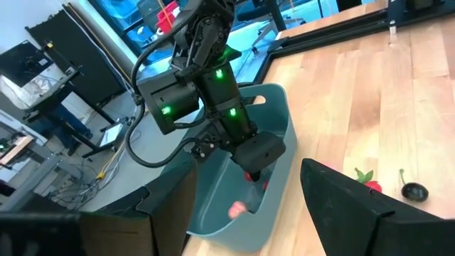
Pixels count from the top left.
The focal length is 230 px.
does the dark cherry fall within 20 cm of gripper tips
no
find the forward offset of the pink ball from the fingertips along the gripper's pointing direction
21.8 cm
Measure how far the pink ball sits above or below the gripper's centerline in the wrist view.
down by 19.2 cm
